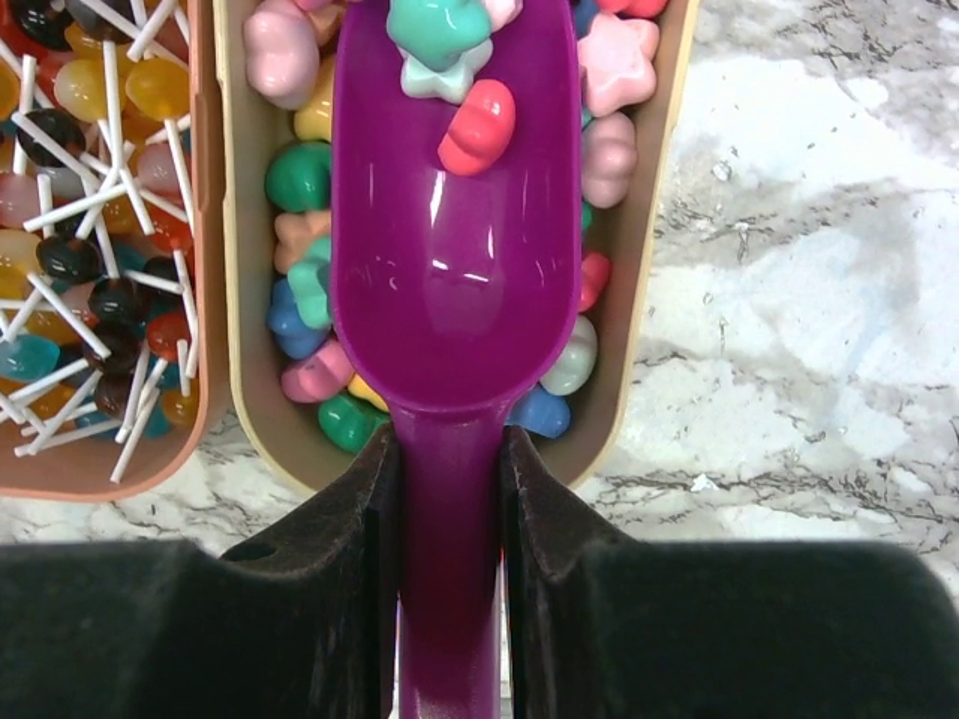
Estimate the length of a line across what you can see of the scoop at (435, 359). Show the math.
True size ≈ 4.5 cm
Edge pixels: (352, 359), (553, 359)
Size in pixels = 553 − 352 = 201 px
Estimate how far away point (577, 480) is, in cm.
15.9
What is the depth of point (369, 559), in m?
0.09
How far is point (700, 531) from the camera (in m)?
0.22
